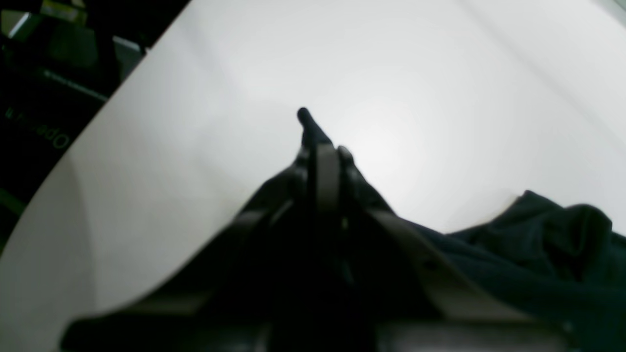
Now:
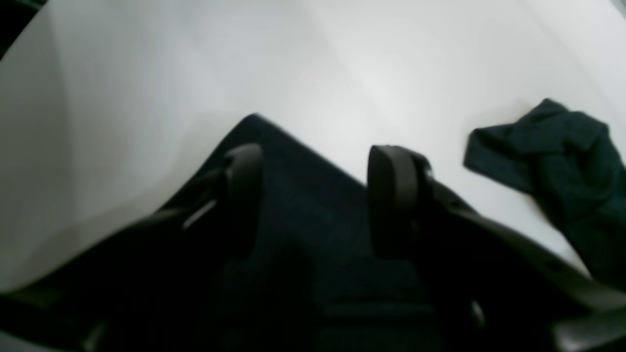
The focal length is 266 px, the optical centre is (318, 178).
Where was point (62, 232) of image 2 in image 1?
out of view
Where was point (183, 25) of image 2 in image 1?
[191, 163]
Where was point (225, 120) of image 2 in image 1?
hidden
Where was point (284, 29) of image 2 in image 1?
[286, 152]
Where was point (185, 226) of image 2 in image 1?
on the gripper
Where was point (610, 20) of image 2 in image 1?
out of view
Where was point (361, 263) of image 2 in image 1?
out of view
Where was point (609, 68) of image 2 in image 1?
out of view
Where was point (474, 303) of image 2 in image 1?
on the gripper
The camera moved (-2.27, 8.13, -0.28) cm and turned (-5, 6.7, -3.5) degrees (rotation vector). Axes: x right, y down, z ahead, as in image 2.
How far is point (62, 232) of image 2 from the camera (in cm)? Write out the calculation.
In image 1: out of view, so can't triangulate
Depth ≈ 15.4 cm
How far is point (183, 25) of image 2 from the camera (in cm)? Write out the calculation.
In image 1: (191, 163)
Lens distortion: small
With the camera's turn undone = (191, 163) rotated by (5, -6.7, 3.5) degrees = (151, 128)
Disparity in y = 128 - 25 = 103 px
Pixels from centre = 128 - 178 = -50 px
Depth = (focal length · move down - pixels from centre · move ahead) / disparity = (266 · 8.13 - (-50) · (-0.28)) / 103 = (2162.58 - 14) / 103 = 2148.58 / 103 = 20.9 cm
